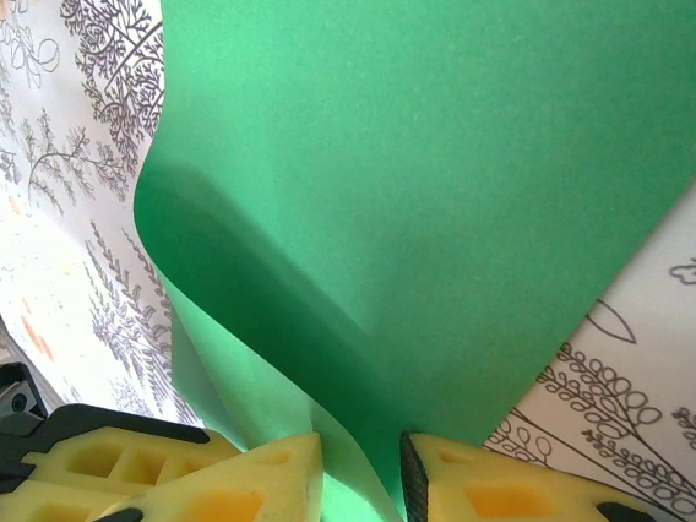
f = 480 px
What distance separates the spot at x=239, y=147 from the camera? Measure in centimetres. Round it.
It's 9 centimetres away.
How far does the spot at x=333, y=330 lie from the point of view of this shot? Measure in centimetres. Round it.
About 9 centimetres.
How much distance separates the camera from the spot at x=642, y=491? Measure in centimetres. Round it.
Looks like 6 centimetres.
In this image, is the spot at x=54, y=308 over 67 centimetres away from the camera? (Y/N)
N
